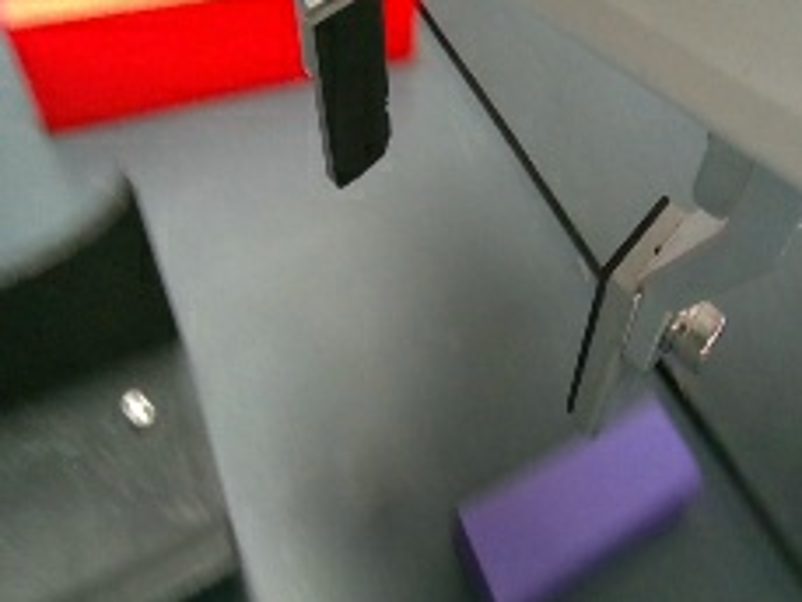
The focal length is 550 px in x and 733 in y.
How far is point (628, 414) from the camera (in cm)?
26.0
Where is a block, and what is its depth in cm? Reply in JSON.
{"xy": [530, 537], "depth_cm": 20.5}
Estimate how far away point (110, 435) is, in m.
0.22
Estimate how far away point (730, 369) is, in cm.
24.8
